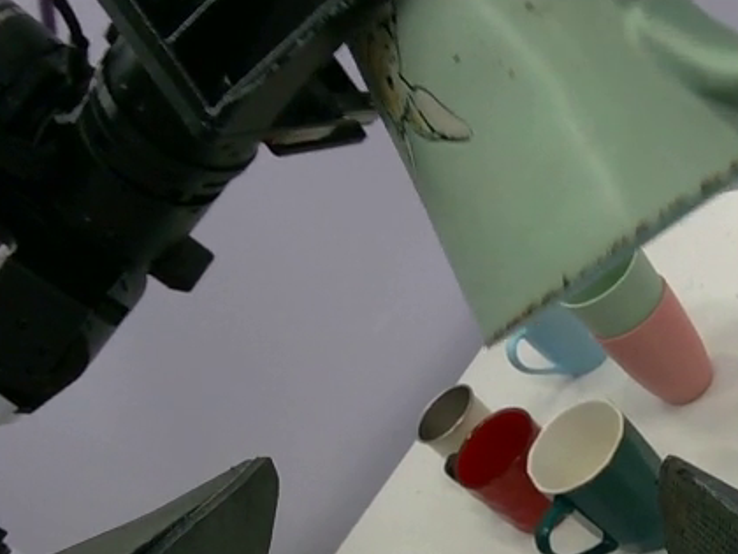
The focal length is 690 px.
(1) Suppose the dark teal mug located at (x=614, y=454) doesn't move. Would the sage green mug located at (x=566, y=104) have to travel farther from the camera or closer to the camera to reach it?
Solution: farther
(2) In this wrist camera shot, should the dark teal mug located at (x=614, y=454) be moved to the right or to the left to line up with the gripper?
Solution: left
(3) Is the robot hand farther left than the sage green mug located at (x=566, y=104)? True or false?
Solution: True
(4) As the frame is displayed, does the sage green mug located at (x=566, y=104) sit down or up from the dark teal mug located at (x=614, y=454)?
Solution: up
